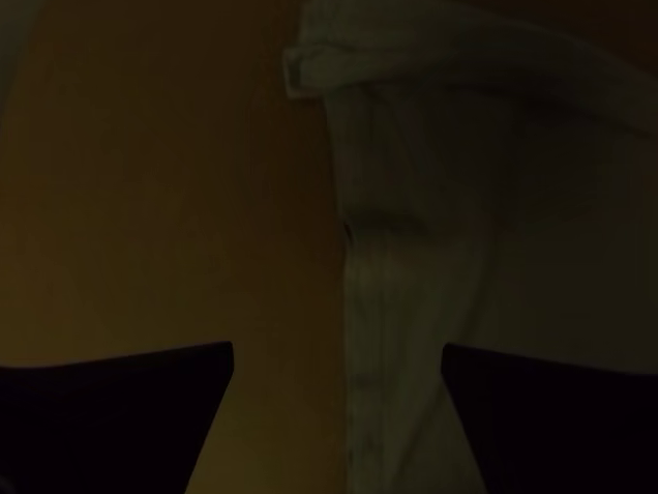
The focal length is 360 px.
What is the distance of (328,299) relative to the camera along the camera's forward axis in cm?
20.7

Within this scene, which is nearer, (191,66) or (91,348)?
(91,348)

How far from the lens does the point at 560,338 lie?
20.2 cm

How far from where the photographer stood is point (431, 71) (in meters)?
0.224

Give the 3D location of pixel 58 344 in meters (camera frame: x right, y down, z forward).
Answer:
(-0.196, 0.068, 0.197)

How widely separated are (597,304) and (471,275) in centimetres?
11.1

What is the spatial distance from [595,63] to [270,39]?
0.285 metres

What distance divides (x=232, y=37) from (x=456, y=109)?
0.574 feet

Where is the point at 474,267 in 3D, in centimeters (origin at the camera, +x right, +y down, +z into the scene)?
(9.0, 1.2, 20.8)

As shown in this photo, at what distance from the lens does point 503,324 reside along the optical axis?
0.203 meters

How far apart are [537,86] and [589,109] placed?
55mm

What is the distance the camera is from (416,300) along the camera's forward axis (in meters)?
0.206

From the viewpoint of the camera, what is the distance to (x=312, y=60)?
0.218 meters

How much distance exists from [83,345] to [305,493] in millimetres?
179

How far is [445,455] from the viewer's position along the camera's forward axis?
19.2 centimetres

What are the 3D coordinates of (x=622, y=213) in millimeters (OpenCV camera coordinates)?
(235, -29, 215)

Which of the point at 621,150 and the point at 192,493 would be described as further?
the point at 621,150

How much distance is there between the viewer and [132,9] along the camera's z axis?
9.48 inches

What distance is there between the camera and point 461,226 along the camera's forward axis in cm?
21.2

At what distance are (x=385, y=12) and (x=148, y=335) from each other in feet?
0.941
